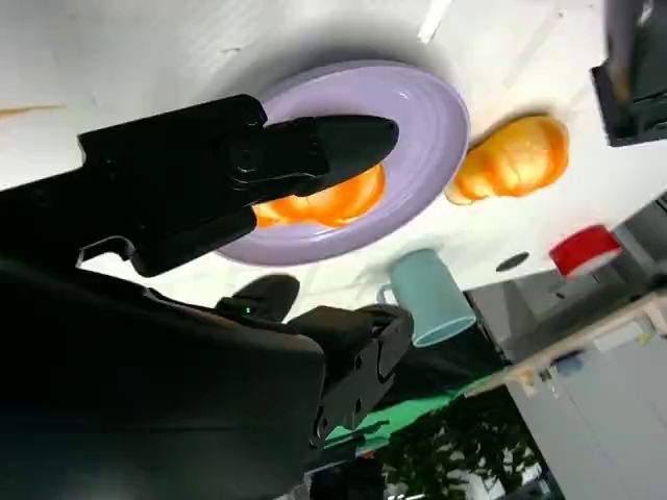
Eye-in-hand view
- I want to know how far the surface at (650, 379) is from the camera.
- 1.807 meters
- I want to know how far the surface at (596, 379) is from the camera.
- 2.001 meters
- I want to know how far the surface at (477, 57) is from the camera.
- 0.252 meters
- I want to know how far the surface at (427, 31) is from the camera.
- 0.223 meters
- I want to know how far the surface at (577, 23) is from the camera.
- 0.257 meters
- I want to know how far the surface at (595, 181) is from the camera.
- 0.487 meters
